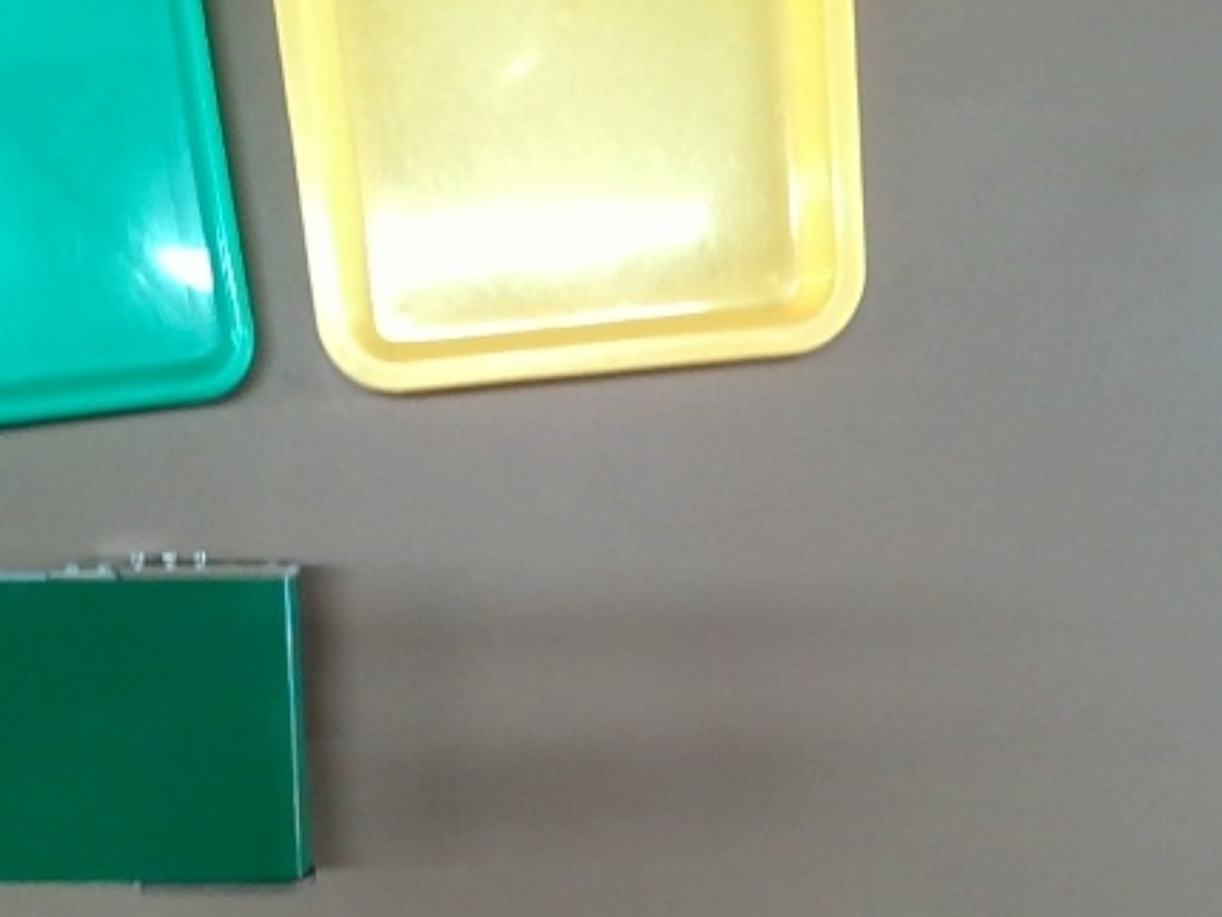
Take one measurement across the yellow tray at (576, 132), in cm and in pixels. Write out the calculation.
Actual span: about 26.2 cm
Opposite edges: (296, 158), (857, 132)
Span in the image = sqrt((857 - 296)^2 + (158 - 132)^2) = 562 px
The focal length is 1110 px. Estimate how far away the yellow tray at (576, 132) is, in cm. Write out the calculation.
Distance from the camera = focal length * actual span / span in the image = 1110 * 26.2 / 562 = 51.7 cm
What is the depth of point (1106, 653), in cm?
58.8
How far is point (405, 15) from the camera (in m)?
0.523
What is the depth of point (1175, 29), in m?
0.529
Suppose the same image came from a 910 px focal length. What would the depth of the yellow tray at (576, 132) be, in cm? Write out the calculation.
Distance from the camera = focal length * actual span / span in the image = 910 * 26.2 / 562 = 42.4 cm
